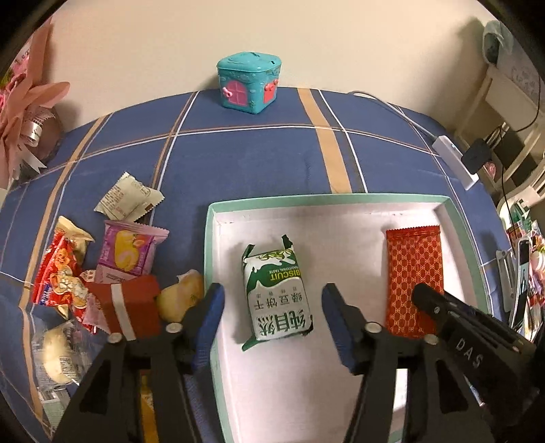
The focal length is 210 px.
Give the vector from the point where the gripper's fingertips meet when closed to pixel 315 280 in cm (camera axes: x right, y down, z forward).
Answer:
(3.8, 0.5, 4.2)

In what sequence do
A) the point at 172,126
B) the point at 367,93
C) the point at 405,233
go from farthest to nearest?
the point at 367,93 > the point at 172,126 > the point at 405,233

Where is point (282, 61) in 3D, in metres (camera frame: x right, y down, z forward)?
(0.021, -0.319, 0.290)

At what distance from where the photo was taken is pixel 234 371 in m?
0.135

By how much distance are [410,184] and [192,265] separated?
28.6cm

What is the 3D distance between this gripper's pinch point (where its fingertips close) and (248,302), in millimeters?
23

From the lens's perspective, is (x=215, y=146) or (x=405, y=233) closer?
(x=405, y=233)

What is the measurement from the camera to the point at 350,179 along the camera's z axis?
228mm

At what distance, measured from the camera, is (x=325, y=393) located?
0.424ft

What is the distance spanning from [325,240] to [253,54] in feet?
0.950

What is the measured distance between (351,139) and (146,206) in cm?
27.3

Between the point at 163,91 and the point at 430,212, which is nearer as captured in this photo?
the point at 430,212

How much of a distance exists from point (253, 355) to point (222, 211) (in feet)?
0.398

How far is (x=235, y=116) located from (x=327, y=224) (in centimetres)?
21.1

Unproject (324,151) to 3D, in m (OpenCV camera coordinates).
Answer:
(0.066, -0.104, 0.243)

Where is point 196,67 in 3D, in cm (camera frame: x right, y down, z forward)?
(-14.0, -30.8, 27.6)

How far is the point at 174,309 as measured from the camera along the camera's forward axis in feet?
0.421

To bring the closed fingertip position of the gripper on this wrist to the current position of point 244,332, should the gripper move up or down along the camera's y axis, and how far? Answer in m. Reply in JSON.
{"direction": "down", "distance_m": 0.042}

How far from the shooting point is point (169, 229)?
186 mm

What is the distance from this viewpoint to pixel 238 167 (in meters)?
0.223

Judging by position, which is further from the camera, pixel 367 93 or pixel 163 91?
pixel 367 93

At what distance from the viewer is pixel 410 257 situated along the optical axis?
16.3 cm

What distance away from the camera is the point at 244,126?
26.0 cm

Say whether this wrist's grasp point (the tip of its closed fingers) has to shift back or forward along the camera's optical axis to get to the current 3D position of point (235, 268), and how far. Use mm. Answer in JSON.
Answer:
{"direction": "forward", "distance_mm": 43}

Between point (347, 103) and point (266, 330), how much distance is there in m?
0.395

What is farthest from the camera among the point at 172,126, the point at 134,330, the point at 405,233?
the point at 172,126

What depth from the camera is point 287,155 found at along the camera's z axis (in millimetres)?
235
